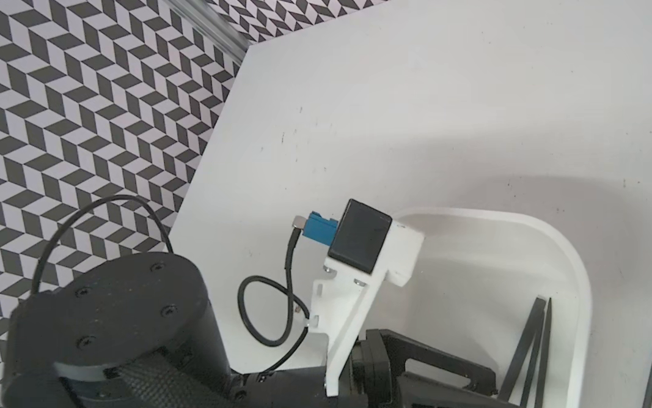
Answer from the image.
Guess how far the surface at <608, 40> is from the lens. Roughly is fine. 304 mm
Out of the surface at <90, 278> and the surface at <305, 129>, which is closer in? the surface at <90, 278>
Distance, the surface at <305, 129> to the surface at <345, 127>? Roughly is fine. 66 mm
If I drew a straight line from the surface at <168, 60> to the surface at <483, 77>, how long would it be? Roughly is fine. 516 mm
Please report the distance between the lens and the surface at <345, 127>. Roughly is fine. 465 mm
